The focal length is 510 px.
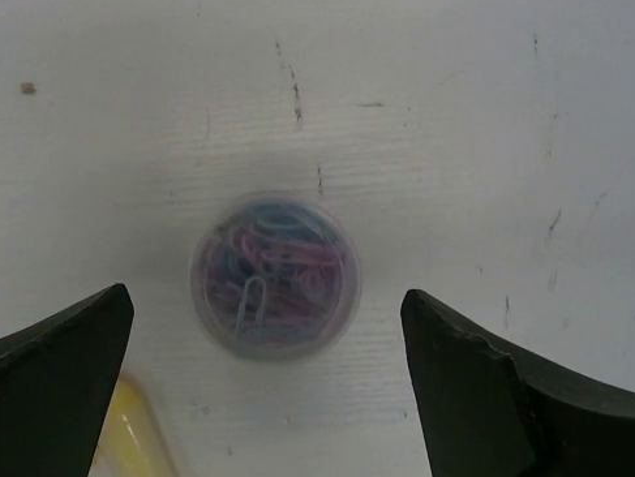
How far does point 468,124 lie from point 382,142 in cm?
3.9

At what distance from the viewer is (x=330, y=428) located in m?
0.23

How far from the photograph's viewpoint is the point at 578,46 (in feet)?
0.75

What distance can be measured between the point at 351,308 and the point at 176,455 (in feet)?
0.34

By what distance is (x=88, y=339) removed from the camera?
0.386ft

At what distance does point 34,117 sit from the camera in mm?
206

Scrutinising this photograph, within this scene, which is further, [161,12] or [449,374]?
[161,12]

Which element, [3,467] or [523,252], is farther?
[523,252]

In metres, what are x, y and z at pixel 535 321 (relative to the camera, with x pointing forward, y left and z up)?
(0.238, -0.099, -0.038)

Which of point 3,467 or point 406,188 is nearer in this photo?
point 3,467

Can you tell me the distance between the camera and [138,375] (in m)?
0.22

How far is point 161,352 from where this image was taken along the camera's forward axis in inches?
8.74

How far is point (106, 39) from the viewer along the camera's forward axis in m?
0.21

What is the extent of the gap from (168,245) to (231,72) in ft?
0.26

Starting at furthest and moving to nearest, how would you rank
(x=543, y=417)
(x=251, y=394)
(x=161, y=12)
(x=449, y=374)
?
(x=251, y=394) → (x=161, y=12) → (x=449, y=374) → (x=543, y=417)

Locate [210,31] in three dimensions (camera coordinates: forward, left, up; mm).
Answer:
(211, 45, 86)

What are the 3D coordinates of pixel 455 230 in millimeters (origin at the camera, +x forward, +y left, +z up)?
(230, -61, 4)

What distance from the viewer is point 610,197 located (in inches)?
9.30

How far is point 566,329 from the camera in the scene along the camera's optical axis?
0.789ft

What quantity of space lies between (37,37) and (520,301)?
0.24 m

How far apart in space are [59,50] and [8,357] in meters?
0.16

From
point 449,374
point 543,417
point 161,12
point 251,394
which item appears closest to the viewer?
point 543,417

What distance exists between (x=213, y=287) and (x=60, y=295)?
3.50 inches
